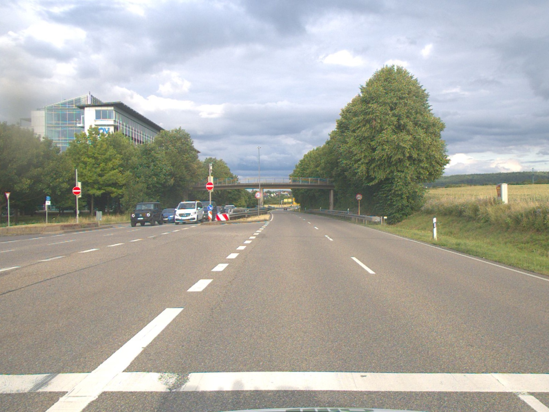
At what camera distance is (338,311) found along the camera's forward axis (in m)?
8.05

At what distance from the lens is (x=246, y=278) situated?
467 inches

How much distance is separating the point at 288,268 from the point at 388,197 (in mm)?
35118

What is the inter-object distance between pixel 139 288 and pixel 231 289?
169cm

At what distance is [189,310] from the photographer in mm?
8091

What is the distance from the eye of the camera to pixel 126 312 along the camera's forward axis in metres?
8.06

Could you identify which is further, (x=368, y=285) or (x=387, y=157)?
(x=387, y=157)

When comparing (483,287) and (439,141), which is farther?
(439,141)

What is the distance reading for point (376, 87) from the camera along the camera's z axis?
4715 centimetres

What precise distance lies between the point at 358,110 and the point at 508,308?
4098cm

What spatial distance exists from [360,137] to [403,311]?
131 ft

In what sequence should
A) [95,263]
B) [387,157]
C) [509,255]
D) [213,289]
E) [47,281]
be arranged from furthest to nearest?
1. [387,157]
2. [509,255]
3. [95,263]
4. [47,281]
5. [213,289]

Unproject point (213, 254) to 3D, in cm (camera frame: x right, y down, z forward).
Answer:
(-185, 143, 1710)

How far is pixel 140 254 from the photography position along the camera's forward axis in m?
17.3

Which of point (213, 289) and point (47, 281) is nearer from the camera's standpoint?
point (213, 289)

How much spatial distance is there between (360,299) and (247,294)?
6.30 feet

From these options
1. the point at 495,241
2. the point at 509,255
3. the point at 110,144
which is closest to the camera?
the point at 509,255

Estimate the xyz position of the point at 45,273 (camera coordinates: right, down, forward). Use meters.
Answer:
(-5.14, 1.45, 12.75)

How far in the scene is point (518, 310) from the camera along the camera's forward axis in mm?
8047

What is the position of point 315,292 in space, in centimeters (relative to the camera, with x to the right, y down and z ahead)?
(73, 145, 974)

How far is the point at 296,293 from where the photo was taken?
9.74 meters

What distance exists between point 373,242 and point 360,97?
28.6 metres

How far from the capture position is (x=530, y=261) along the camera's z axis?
14.6 metres
